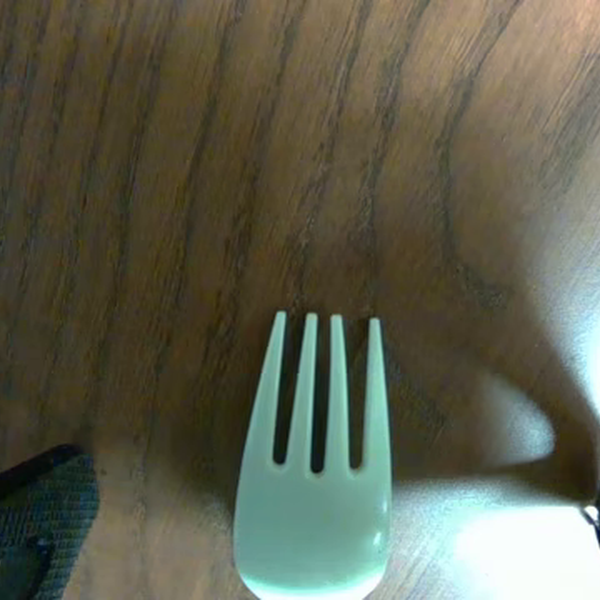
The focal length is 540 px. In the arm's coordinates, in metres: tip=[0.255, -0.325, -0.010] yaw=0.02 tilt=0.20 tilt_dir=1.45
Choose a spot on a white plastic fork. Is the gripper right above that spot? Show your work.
White plastic fork: pixel (310, 515)
Going straight down, the gripper lands at: (340, 496)
Gap right in the image: about -0.005 m
Gap up in the image: about 0.002 m
Image right, in the arm's axes = (cos(yaw), sin(yaw)) = (cos(0.02), sin(0.02)) = (1.000, 0.020)
Image up, in the arm's axes = (-sin(yaw), cos(yaw)) = (-0.020, 1.000)
Move = gap right * image right + gap up * image up = -0.005 * (1.000, 0.020) + 0.002 * (-0.020, 1.000) = (-0.005, 0.002) m
Target = tip + move = (0.255, -0.325) + (-0.005, 0.002) = (0.250, -0.323) m
Distance to move = sqrt((-0.005)^2 + 0.002^2) = 0.005 m
Lined up (within 0.02 m)? 0.005 < 0.02, so yes
